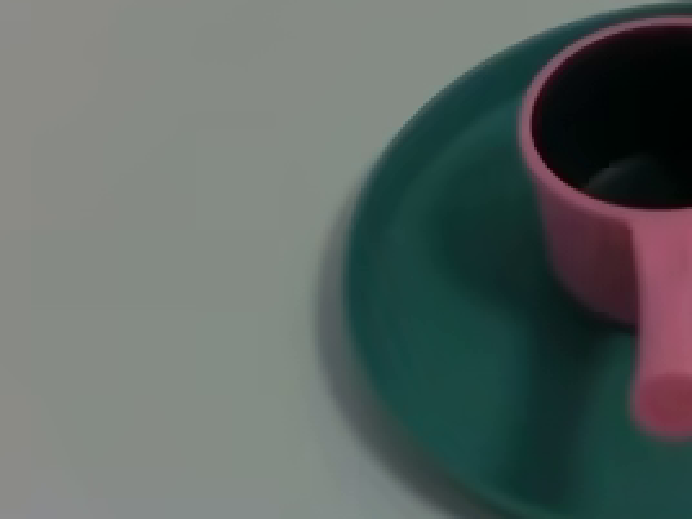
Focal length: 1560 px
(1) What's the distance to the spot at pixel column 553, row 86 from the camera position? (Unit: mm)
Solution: 488 millimeters
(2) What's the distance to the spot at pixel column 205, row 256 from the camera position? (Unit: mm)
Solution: 543 millimeters
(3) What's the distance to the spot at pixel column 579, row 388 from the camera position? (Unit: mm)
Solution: 470 millimeters
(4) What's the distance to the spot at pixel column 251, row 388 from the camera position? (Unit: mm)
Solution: 499 millimeters
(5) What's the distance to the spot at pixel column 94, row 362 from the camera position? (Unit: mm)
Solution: 519 millimeters
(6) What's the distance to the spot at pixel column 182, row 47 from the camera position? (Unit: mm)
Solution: 623 millimeters
